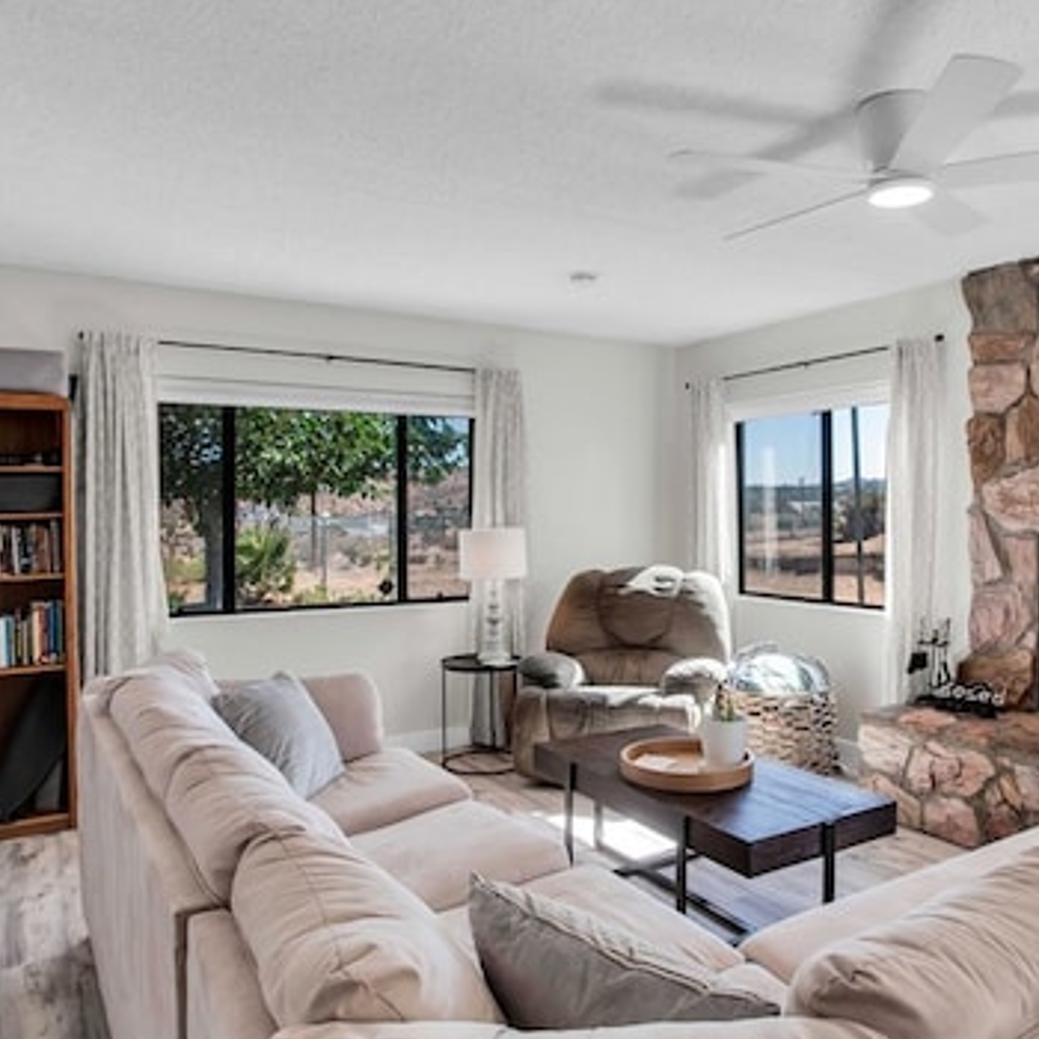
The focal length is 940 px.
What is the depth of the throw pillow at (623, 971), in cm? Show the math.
Edges: (468, 893), (780, 1013)
Physical span ≈ 42.6 cm
Apparent span = sqrt((780 - 468)^2 + (1013 - 893)^2) = 334 px
Depth = focal length * physical span / apparent span = 940 * 42.6 / 334 = 119.9 cm
